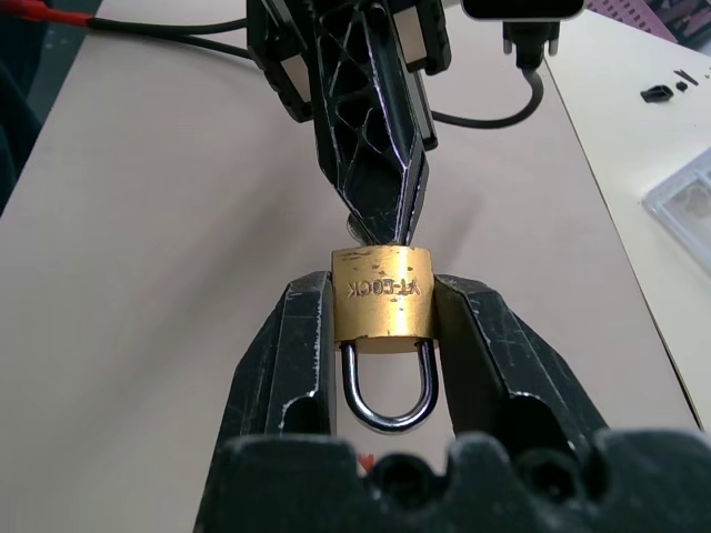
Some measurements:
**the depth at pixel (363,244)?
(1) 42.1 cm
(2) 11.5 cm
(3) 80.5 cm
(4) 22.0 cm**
(2) 11.5 cm

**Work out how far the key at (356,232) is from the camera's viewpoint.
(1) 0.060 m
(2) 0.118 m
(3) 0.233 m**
(2) 0.118 m

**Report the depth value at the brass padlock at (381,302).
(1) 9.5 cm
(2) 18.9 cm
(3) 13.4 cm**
(1) 9.5 cm

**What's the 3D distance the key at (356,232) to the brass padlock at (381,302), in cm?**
2.9 cm

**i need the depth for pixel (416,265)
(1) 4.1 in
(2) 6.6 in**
(1) 4.1 in

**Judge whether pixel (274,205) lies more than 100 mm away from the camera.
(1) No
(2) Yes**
(2) Yes

